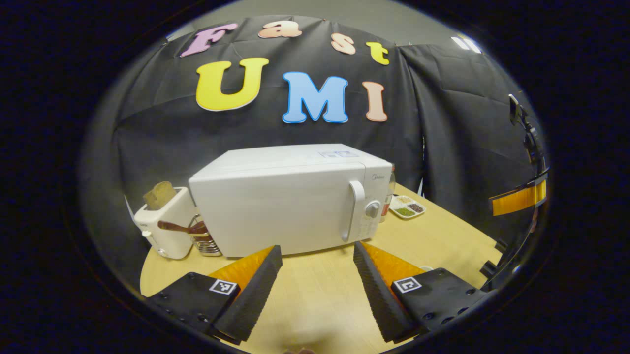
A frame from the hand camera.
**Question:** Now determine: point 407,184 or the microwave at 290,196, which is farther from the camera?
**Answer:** point 407,184

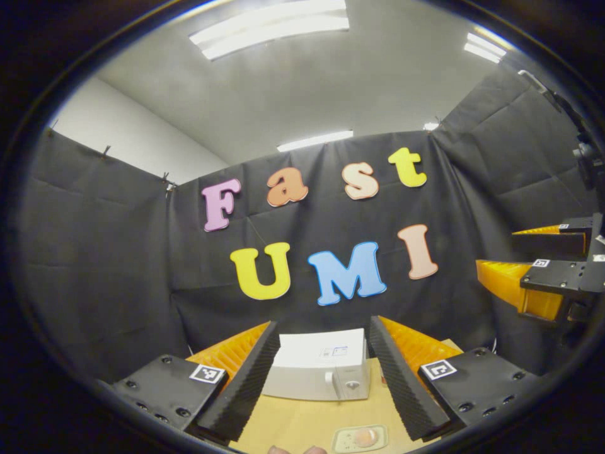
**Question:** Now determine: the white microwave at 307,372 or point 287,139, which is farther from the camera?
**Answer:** point 287,139

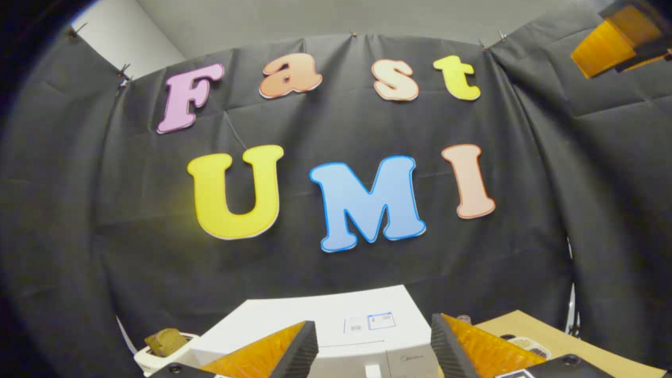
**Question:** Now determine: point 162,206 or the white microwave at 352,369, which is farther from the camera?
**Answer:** point 162,206

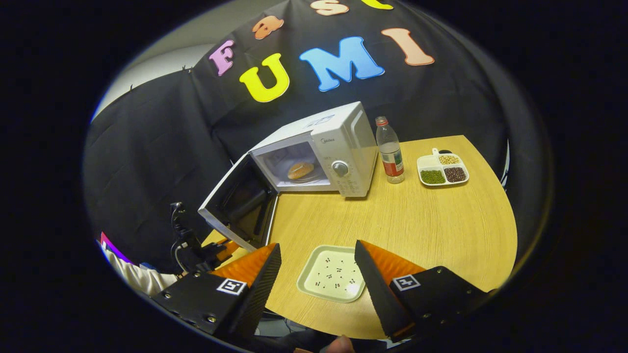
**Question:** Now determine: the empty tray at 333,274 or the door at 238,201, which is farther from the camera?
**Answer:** door

